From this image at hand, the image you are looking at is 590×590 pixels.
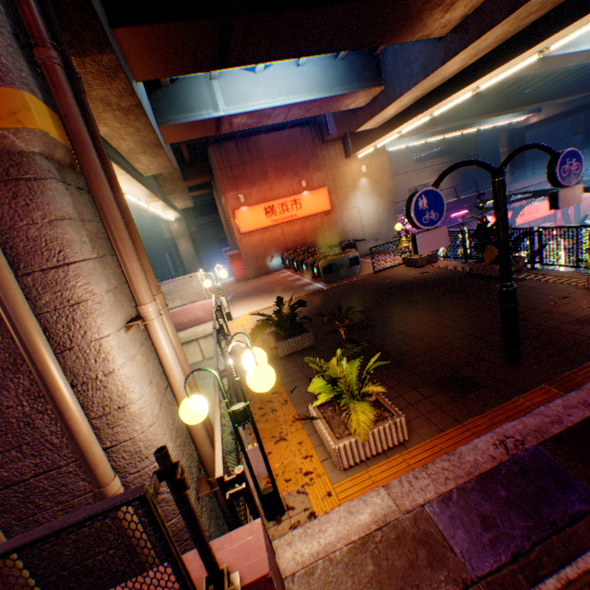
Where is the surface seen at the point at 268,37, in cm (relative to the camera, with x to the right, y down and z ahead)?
(-66, -643, 736)

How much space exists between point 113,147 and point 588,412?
41.4 ft

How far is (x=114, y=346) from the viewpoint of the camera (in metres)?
3.13

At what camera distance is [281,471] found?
412cm

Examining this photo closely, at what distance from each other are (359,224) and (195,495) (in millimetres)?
20680

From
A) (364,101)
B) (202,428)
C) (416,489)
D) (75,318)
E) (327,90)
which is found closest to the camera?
(75,318)

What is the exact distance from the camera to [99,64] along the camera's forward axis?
543 cm

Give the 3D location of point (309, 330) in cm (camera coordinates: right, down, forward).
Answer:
(37, 92, 762)

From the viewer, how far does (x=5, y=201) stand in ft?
8.52

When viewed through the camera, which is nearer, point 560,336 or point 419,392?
point 419,392

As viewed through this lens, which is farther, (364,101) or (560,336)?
(364,101)

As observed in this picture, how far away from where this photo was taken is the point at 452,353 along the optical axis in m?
5.81

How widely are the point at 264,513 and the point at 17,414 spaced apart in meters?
2.87

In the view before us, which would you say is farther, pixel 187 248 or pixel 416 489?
pixel 187 248

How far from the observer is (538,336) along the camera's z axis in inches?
221

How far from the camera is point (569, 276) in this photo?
7.82 m

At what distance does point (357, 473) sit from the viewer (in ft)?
12.4

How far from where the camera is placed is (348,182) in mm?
21219

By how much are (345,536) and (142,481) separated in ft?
7.60

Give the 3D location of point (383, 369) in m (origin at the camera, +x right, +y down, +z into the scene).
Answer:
(1.76, 1.48, 5.90)

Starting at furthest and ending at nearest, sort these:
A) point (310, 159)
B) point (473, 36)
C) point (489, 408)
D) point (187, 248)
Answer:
point (187, 248) → point (310, 159) → point (473, 36) → point (489, 408)

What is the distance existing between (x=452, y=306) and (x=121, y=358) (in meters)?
7.70

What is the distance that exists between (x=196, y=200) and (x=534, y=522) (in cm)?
4440
